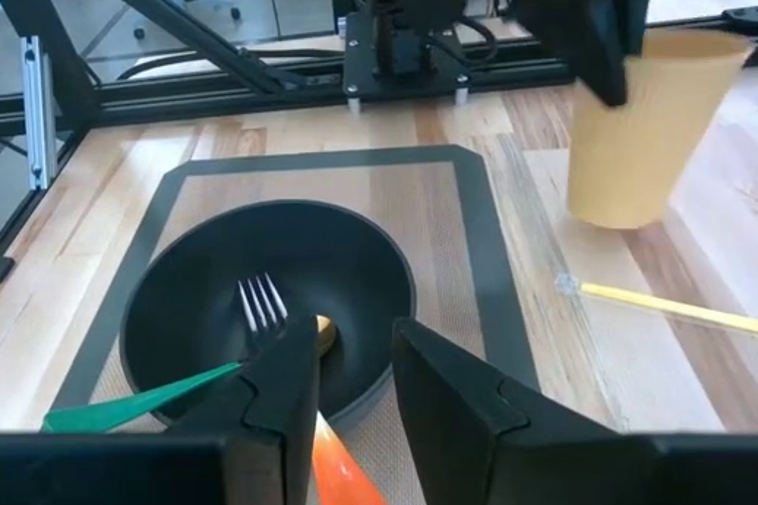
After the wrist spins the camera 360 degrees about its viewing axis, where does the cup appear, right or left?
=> right
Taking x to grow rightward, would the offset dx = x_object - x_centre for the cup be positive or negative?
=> positive
